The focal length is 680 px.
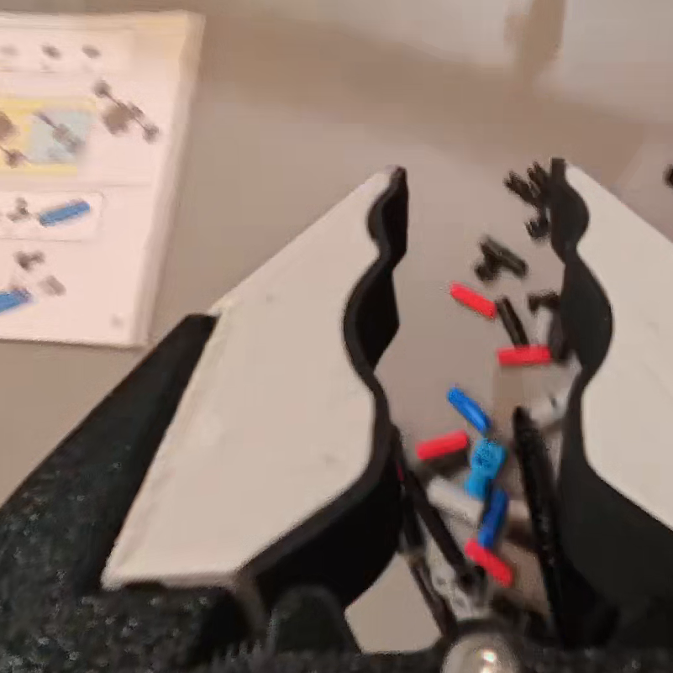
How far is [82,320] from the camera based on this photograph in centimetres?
26.7

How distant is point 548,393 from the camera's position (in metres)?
0.200

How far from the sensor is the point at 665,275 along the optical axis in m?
0.090

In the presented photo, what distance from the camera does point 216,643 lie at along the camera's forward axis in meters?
0.068

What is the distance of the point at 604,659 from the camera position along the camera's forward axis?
2.08 inches

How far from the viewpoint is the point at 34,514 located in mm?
79

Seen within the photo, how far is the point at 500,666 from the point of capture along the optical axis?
0.181 ft

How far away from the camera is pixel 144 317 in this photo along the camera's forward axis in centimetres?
25.6
